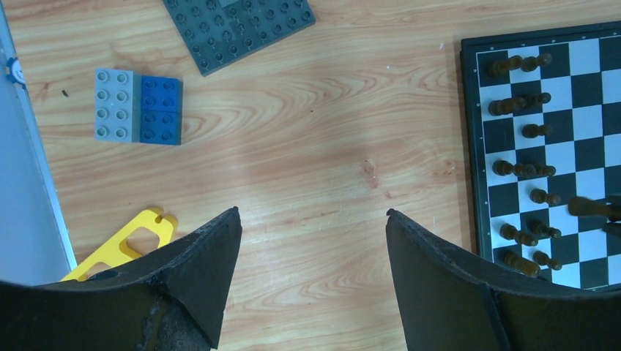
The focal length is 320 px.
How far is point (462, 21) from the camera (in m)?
0.344
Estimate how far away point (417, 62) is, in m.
0.343
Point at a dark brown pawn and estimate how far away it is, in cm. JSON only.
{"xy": [518, 262], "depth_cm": 33.6}
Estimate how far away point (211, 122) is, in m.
0.327
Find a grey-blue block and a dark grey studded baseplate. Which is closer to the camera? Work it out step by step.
Grey-blue block: pixel (117, 82), depth ~ 27.5 cm
Dark grey studded baseplate: pixel (227, 28), depth ~ 31.1 cm
Comparison: 27.5 < 31.1
Closer: grey-blue block
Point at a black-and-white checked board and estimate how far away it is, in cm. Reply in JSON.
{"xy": [581, 77], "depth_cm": 34.3}
